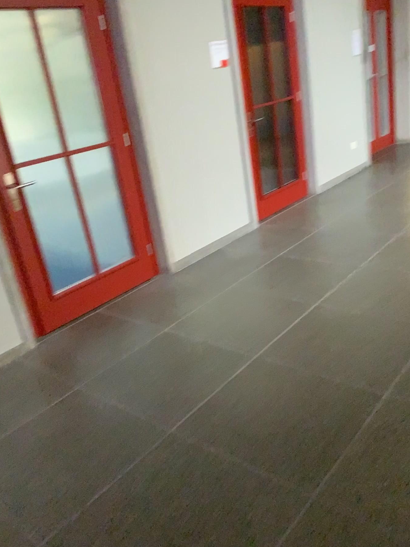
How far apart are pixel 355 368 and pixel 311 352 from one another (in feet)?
0.88

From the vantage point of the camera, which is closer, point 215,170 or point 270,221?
point 215,170

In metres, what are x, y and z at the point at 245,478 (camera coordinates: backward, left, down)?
(-1.86, -0.15, 0.78)

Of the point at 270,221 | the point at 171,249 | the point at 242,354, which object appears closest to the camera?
the point at 242,354

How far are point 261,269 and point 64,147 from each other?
170 cm

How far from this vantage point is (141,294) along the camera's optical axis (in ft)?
12.1

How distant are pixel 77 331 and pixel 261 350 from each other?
4.27ft

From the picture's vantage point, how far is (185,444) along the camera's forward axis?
2093mm

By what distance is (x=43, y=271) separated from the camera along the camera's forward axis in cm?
317

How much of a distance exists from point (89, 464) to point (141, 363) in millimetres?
774

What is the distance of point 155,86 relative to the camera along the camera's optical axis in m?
3.68

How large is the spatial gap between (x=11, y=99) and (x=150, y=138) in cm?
113

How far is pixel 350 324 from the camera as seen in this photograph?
9.22ft

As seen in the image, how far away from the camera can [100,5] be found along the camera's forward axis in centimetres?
317

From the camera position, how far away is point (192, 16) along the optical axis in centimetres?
387

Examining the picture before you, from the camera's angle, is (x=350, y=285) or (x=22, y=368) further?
(x=350, y=285)

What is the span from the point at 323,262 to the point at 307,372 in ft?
4.79

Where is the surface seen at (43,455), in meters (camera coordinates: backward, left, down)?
(-2.15, 0.71, 0.80)

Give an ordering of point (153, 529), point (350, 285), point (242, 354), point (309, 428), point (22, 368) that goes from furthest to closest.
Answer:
point (350, 285) > point (22, 368) > point (242, 354) > point (309, 428) > point (153, 529)

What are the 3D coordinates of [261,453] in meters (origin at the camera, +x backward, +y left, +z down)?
(-1.98, -0.23, 0.72)

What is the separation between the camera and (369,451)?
6.23 ft

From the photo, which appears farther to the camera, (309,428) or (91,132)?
(91,132)

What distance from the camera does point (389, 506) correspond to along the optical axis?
166cm
